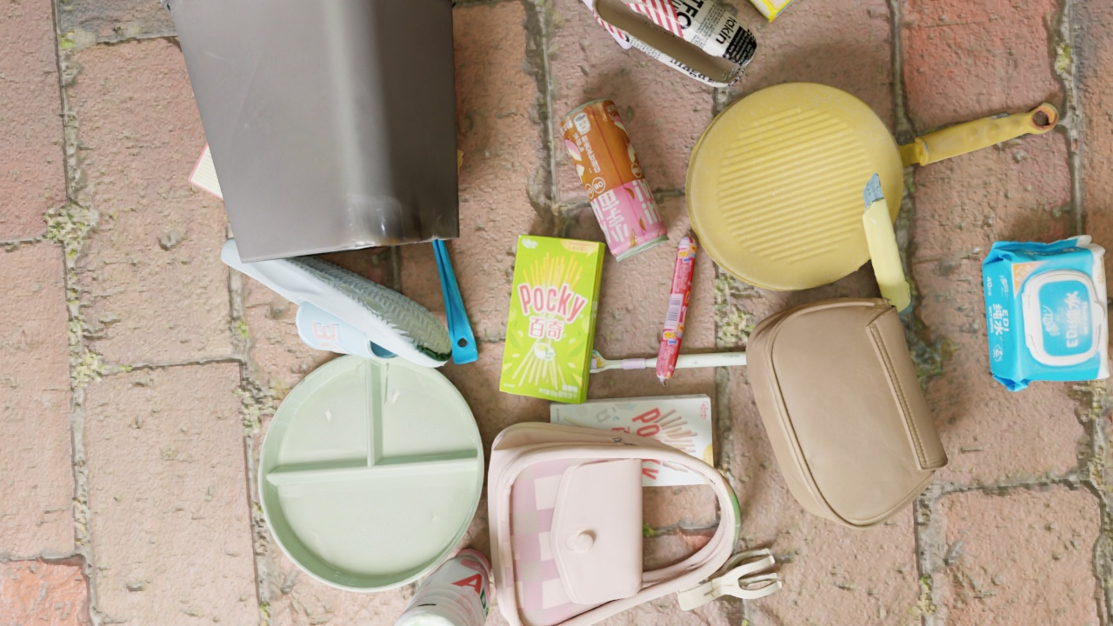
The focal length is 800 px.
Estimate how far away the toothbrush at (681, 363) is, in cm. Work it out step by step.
Edges: (590, 361), (746, 361)
Physical size parallel to the image plane ≈ 15.3 cm
Size in pixels = 746 − 590 = 156 px
Depth = focal length × physical size ÷ size in pixels = 800 × 15.3 ÷ 156 = 78.5 cm
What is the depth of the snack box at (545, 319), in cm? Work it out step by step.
Edges: (562, 237), (541, 398)
Physical size parallel to the image plane ≈ 15.7 cm
Size in pixels = √((562 − 541)² + (398 − 237)²) = 162 px
Depth = focal length × physical size ÷ size in pixels = 800 × 15.7 ÷ 162 = 77.5 cm
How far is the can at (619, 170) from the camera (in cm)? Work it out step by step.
Edges: (581, 105), (643, 251)
Physical size parallel to the image plane ≈ 15.2 cm
Size in pixels = √((643 − 581)² + (251 − 105)²) = 159 px
Depth = focal length × physical size ÷ size in pixels = 800 × 15.2 ÷ 159 = 76.5 cm
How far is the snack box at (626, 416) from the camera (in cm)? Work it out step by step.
Edges: (550, 421), (711, 413)
Physical size parallel to the image plane ≈ 15.9 cm
Size in pixels = √((711 − 550)² + (421 − 413)²) = 161 px
Depth = focal length × physical size ÷ size in pixels = 800 × 15.9 ÷ 161 = 79.0 cm
